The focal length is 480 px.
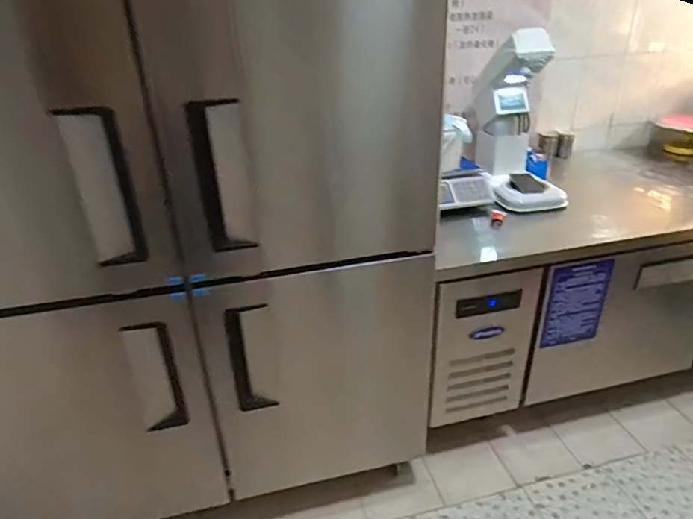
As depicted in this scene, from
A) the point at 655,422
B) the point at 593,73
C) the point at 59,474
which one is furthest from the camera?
the point at 593,73

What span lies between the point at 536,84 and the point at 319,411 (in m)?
1.47

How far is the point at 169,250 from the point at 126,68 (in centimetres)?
35.8

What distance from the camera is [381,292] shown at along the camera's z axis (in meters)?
1.43

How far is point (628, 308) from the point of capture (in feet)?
5.07

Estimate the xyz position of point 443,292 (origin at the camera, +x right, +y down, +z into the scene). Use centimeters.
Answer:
(26.4, 9.1, 132.3)

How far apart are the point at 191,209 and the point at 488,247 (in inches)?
45.54

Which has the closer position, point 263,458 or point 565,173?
point 263,458

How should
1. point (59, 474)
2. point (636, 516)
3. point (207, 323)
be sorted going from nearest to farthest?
point (207, 323) < point (59, 474) < point (636, 516)

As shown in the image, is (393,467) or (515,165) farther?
(515,165)

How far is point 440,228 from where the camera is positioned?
5.716 feet

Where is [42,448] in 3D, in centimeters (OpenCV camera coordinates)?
(-79.5, 49.6, 126.7)

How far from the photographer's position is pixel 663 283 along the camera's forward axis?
1526mm

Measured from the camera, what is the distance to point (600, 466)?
1.61m

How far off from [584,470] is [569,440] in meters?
0.11

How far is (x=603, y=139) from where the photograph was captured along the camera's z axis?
6.980 ft

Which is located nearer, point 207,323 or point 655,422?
point 207,323

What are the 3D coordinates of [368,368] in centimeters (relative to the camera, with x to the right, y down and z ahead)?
(6.8, 33.6, 148.8)

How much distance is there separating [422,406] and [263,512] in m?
0.57

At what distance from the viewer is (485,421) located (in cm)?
164.9

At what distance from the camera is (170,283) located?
104.7 centimetres

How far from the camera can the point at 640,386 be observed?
176.9 centimetres

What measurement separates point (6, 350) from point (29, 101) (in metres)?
0.63
